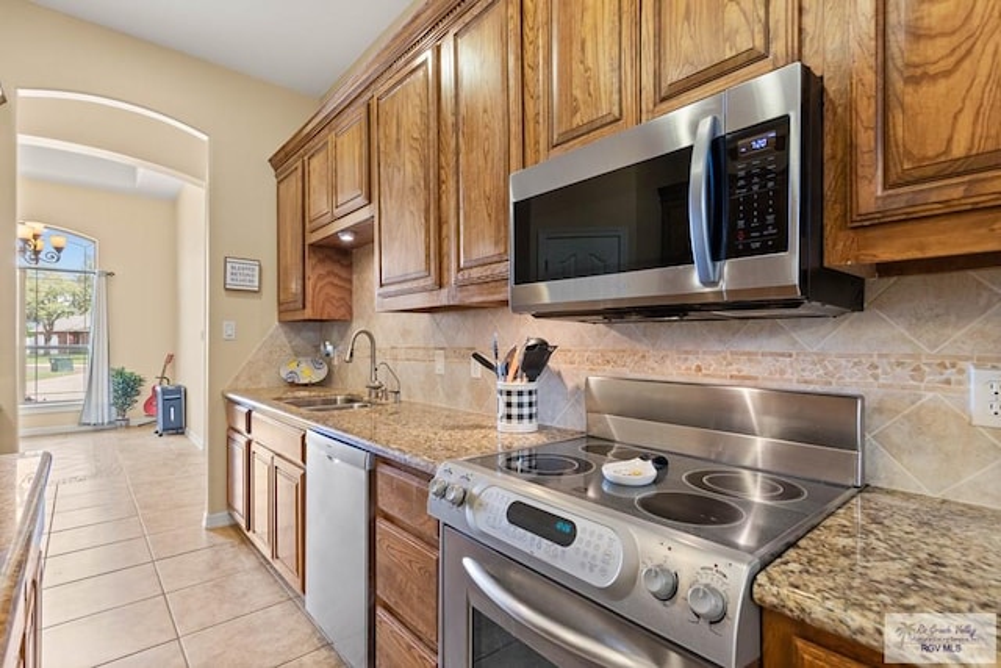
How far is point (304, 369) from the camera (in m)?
3.32
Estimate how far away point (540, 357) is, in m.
1.71
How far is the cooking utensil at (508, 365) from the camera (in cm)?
175.0
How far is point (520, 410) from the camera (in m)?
1.71
